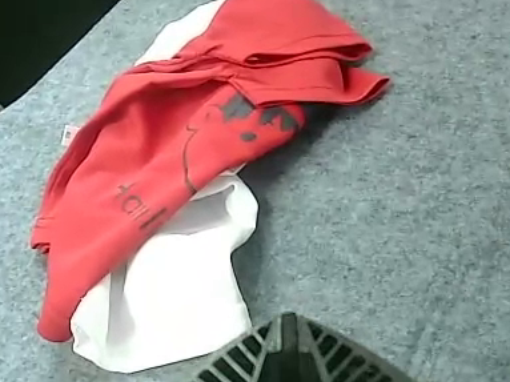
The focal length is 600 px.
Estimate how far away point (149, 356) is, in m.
0.320
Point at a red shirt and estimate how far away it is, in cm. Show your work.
Location: (195, 135)
Opposite edges: (41, 248), (335, 16)
Size in pixels = √((335 − 41)² + (248 − 16)²) = 375 px
Real size ≈ 24.9 cm
Depth = focal length × real size / size in pixels = 600 × 24.9 / 375 = 39.8 cm
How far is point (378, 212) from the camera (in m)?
0.356
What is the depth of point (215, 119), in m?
0.372
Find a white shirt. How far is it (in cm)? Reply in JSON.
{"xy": [177, 289], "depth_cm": 32.1}
